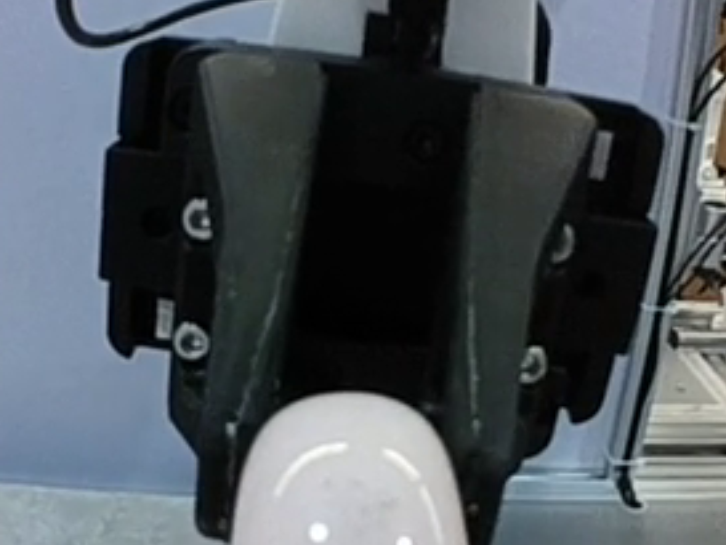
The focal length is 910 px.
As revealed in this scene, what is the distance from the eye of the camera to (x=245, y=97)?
132 mm

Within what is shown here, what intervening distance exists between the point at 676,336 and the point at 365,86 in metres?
1.22

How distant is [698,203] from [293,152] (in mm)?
773

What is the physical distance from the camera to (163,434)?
898 mm

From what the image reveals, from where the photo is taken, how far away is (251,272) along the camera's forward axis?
107 millimetres

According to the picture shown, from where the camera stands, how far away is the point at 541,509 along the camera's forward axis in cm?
87.1

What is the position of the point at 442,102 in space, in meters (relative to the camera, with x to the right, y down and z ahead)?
(0.013, -0.028, 0.147)

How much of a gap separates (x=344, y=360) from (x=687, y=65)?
28.21 inches

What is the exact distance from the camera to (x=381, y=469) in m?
0.07

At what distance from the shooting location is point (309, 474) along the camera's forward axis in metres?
0.07

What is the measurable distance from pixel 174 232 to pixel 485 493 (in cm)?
8.4

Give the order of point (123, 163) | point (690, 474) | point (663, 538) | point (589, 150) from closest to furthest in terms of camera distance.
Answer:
point (589, 150), point (123, 163), point (663, 538), point (690, 474)

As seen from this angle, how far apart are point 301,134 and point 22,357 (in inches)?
32.05

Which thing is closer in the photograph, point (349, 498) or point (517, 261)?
point (349, 498)

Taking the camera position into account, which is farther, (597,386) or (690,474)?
(690,474)

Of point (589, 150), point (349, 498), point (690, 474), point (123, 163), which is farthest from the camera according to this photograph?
point (690, 474)

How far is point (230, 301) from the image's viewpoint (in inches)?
4.08

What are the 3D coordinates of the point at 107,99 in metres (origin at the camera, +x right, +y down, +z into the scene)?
(-0.230, -0.157, 0.786)

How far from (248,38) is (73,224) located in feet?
0.79

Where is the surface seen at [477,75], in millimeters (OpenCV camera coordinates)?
(21, -35, 160)

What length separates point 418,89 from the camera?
146mm

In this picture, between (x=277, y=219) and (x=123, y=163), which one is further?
(x=123, y=163)

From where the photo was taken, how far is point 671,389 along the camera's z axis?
1.14 metres
